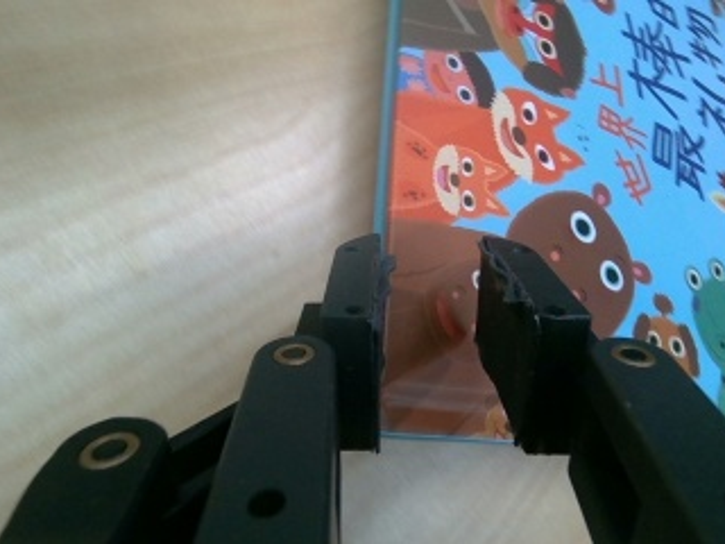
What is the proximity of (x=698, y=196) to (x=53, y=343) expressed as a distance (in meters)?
0.193

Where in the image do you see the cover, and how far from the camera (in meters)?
(671,171), 0.162 meters

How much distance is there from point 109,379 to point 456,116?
97 mm

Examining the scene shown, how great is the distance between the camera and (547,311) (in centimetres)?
7.0

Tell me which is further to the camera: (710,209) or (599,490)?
(710,209)

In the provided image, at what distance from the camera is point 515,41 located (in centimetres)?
14.7

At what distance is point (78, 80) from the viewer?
0.113m

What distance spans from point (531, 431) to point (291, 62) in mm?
114

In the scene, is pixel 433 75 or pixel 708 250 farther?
pixel 708 250

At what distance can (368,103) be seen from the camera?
14.4 centimetres

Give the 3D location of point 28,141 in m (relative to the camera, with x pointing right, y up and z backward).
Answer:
(-0.070, 0.028, -0.106)

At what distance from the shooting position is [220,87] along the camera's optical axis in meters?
0.127

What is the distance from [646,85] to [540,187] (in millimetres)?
81

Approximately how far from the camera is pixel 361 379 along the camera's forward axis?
0.238 feet

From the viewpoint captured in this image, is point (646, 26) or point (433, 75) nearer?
point (433, 75)

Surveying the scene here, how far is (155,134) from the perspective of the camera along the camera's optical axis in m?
0.117

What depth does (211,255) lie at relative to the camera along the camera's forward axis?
0.115 m

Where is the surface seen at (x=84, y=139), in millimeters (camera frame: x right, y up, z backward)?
(-61, 29, -111)
